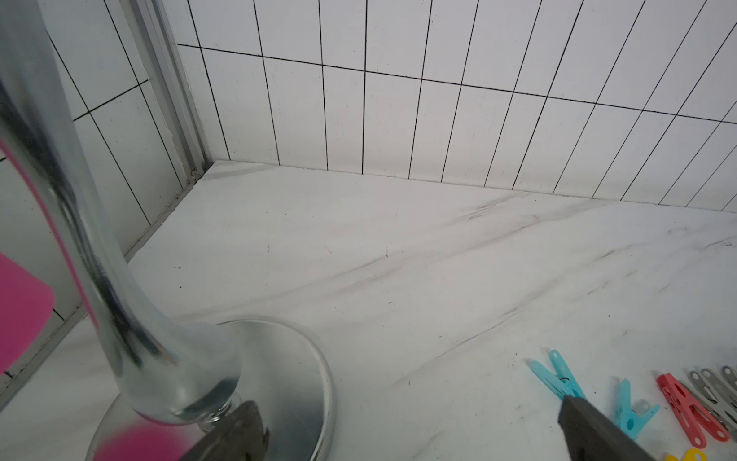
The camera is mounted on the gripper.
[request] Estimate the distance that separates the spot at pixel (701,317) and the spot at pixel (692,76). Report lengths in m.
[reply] about 0.312 m
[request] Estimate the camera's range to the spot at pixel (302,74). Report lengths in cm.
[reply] about 42.3 cm
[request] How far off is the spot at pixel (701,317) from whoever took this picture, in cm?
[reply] about 30.2 cm
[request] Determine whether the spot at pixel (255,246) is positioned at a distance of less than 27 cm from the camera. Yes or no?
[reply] no
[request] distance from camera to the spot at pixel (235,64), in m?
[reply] about 0.426 m
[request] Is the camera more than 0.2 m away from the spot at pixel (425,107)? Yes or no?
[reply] yes
